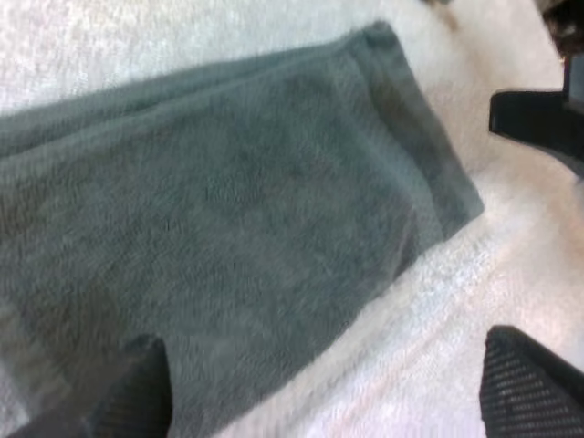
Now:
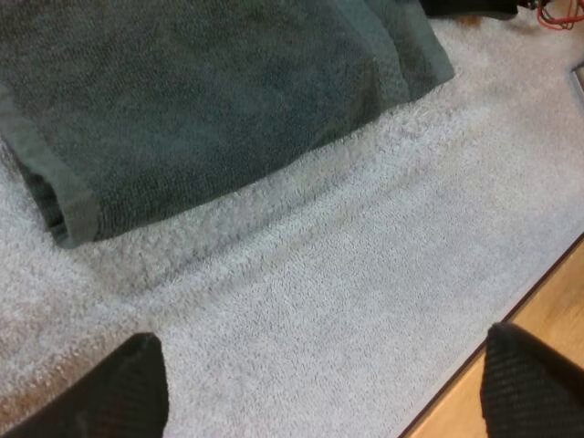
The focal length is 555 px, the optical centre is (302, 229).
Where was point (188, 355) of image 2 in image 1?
out of view
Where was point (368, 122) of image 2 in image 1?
[404, 272]
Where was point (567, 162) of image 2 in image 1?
[582, 284]
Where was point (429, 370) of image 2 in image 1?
out of view
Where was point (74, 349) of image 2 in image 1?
out of view
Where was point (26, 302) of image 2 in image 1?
out of view
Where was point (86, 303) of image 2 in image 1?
out of view
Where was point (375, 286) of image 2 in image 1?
out of view
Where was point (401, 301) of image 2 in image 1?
out of view
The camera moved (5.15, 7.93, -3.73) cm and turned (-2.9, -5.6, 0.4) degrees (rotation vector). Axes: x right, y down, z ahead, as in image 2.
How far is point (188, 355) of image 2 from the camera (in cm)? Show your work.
Same point in image 1: out of view, so can't triangulate
Depth by eye ≈ 28.3 cm
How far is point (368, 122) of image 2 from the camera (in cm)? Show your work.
Same point in image 1: (404, 272)
Lens distortion: small
With the camera's turn undone = (404, 272) rotated by (2.9, 5.6, -0.4) degrees = (461, 244)
Parallax in y = 244 − 122 = 122 px
Pixels from centre = 244 − 229 = 15 px
Depth = (focal length × move down − pixels from centre × move ahead) ÷ parallax = (555 × 7.93 − 15 × (-3.73)) ÷ 122 = (4401.15 − (-55.95)) ÷ 122 = 4457.1 ÷ 122 = 36.5 cm
